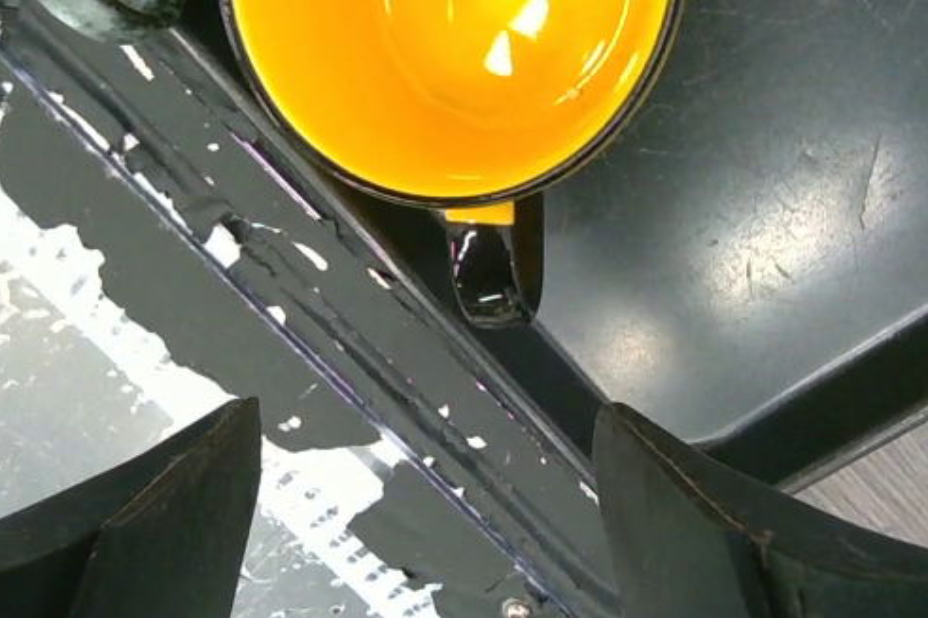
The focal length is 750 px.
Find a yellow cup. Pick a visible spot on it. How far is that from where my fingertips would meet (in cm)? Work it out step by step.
Where the fingertips would meet: at (424, 415), depth ≈ 14.9 cm
Yellow cup: at (452, 29), depth ≈ 20.5 cm
Ahead = object depth - fingertip depth = 20.5 - 14.9 = 5.6 cm
Right of the fingertips ≈ 0.7 cm
Down from the fingertips ≈ -10.0 cm
Distance = √(ahead² + right² + down²) = √(5.6² + 0.7² + (-10.0)²) = 11.5 cm
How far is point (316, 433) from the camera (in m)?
0.283
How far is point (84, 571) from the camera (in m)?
0.075
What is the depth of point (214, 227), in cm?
26.4
